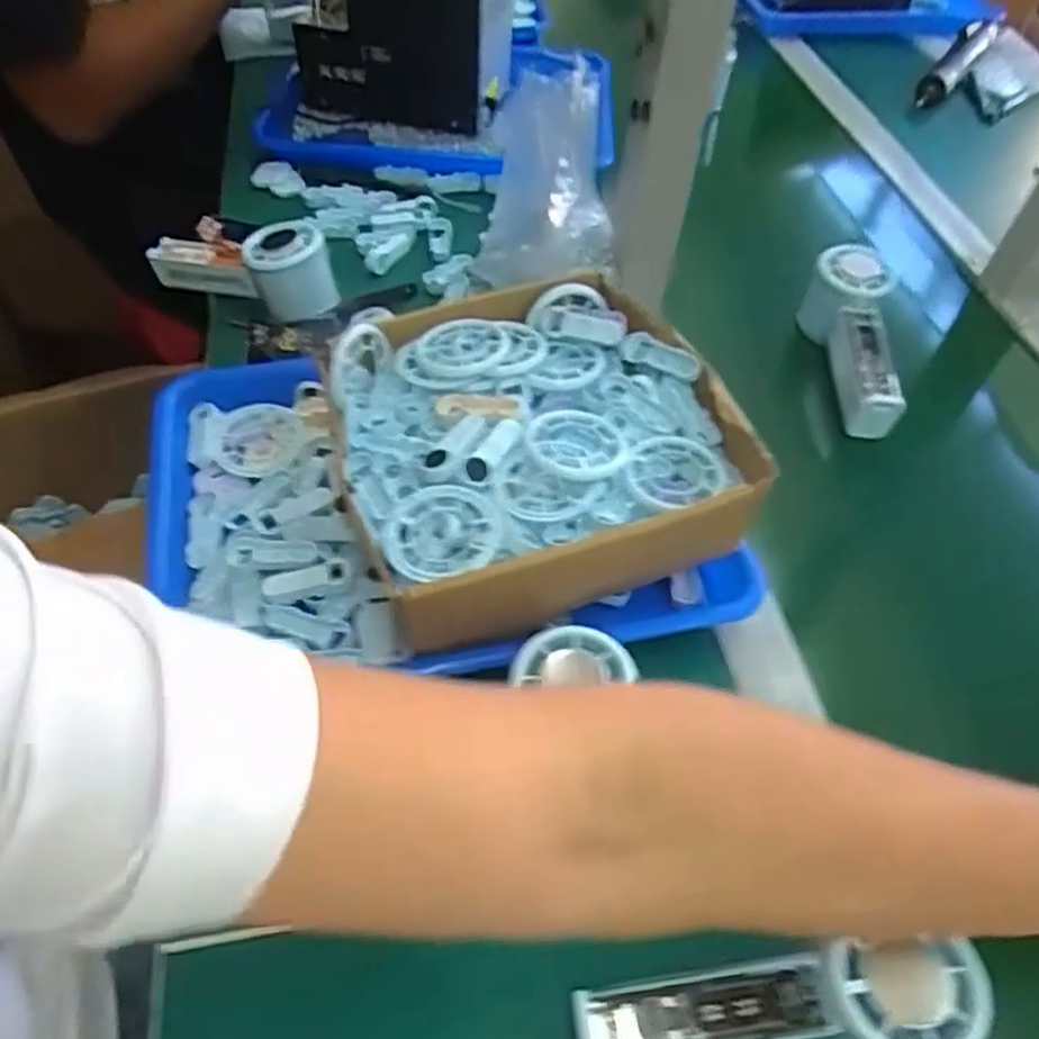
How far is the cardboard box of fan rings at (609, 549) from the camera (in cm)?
45.6
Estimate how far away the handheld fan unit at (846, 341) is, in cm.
58.6
